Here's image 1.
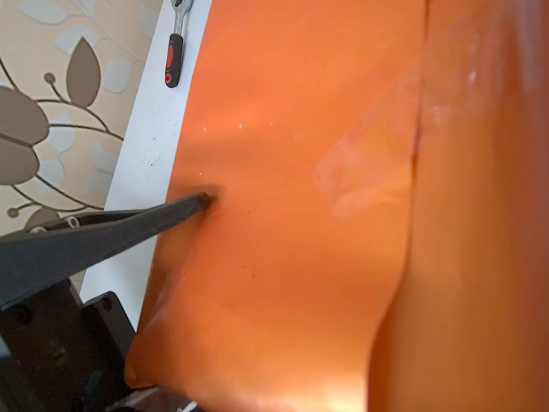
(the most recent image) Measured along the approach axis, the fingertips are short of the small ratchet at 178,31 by 42.7 centimetres.
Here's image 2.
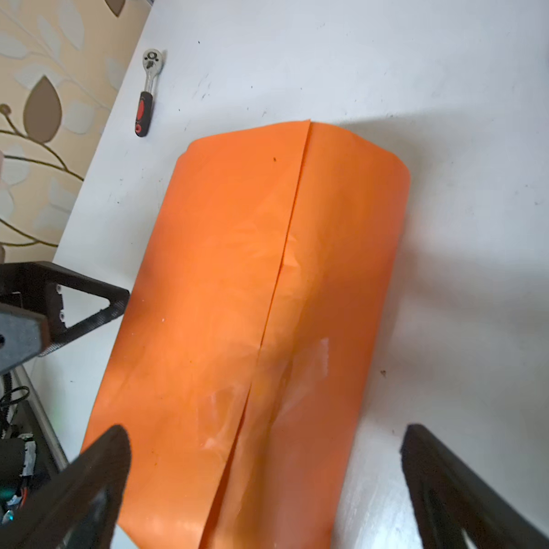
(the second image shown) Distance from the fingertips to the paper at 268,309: 5.0 centimetres.
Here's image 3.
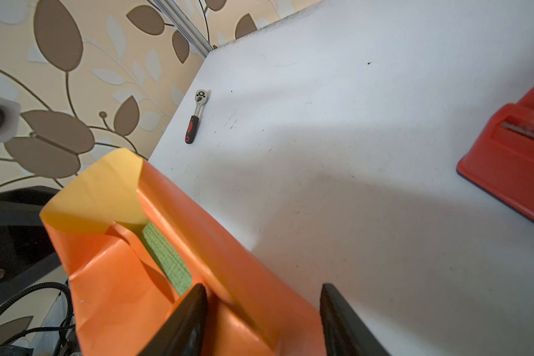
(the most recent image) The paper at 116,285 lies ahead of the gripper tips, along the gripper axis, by 2.4 centimetres.
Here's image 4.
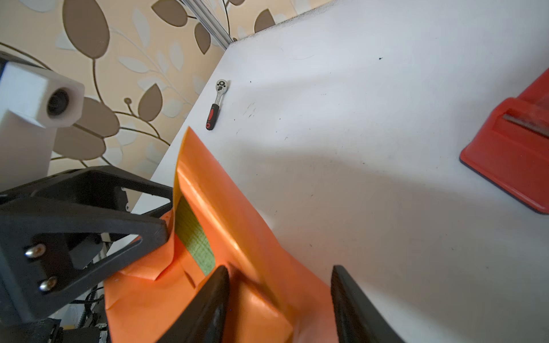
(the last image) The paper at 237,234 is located 2.9 centimetres from the end effector's fingertips.
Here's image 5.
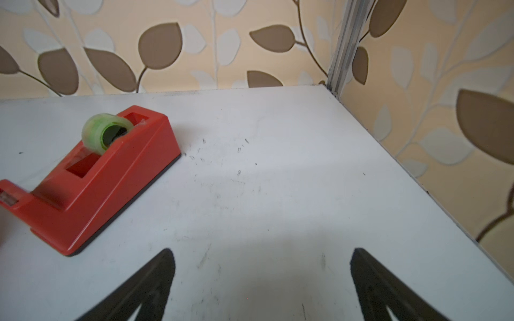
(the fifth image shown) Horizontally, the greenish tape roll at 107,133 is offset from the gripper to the left.
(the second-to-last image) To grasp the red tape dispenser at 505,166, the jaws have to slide right.
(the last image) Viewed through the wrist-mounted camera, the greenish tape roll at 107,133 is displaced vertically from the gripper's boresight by 2.3 centimetres up.
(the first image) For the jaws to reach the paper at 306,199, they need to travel 2.0 centimetres right, 5.8 centimetres up and 1.2 centimetres forward.
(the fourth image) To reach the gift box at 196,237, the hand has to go left.
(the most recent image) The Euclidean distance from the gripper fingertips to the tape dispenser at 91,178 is 18.0 centimetres.
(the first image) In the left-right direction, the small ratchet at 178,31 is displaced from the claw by 6.5 centimetres left.
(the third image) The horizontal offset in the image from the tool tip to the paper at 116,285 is 9.0 centimetres left.
